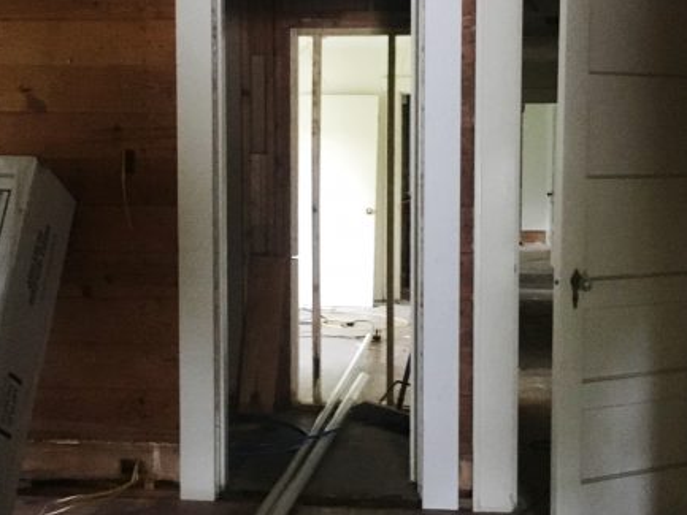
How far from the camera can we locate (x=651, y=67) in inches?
101

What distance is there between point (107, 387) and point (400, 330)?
131 inches

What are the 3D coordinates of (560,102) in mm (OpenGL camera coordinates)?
(700, 502, -2484)

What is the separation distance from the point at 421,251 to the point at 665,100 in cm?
100

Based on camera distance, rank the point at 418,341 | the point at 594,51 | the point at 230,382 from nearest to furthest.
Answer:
1. the point at 594,51
2. the point at 418,341
3. the point at 230,382

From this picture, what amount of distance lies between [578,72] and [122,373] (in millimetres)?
2029

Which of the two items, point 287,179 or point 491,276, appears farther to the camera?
point 287,179

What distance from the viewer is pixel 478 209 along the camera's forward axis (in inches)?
112

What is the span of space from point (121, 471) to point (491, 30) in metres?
2.21

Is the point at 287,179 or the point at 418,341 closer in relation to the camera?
the point at 418,341

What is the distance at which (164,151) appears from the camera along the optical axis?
3000 millimetres

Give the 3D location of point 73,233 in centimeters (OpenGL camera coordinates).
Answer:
(-104, 10, -308)

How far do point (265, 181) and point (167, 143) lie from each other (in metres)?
1.24

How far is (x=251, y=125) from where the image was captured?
13.7 ft

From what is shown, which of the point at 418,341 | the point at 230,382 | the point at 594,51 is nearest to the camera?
the point at 594,51

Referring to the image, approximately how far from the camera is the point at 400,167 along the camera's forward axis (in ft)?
21.0

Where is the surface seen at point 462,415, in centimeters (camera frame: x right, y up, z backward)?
(45, -59, -296)

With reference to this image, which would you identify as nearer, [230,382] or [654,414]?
[654,414]

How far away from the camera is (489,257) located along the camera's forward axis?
2.85 m

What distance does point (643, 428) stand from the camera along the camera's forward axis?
270 centimetres

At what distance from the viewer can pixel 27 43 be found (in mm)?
2999

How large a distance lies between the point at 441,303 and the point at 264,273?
157cm

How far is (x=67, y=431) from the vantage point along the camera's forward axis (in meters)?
3.18
